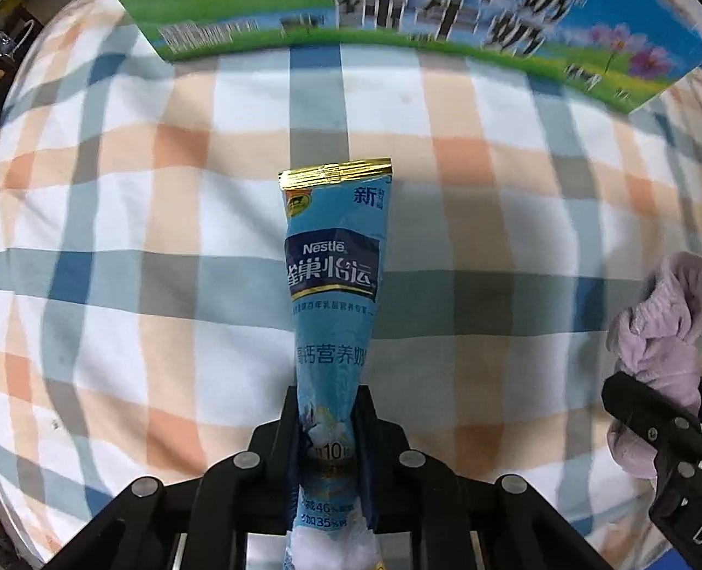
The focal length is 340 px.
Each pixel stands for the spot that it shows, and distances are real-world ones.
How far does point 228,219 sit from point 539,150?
0.517 ft

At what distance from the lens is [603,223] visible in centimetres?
14.3

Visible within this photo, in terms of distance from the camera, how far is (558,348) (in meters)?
0.14

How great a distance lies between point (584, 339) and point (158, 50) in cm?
28.2

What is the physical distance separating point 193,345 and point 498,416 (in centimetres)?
14.1

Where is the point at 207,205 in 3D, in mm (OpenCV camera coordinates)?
(-63, -36, 136)

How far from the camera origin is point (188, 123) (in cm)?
14.1

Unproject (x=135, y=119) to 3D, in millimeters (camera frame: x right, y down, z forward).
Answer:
(-113, -92, 138)

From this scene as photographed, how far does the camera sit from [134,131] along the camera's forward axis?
0.14 metres

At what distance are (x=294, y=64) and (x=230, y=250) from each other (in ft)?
0.34

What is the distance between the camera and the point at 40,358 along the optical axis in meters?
0.12

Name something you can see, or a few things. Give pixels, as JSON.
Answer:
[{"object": "printed carton", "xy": [377, 7]}]

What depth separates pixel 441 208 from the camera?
141mm

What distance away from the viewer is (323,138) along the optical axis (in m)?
0.14

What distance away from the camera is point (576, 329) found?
0.458 ft
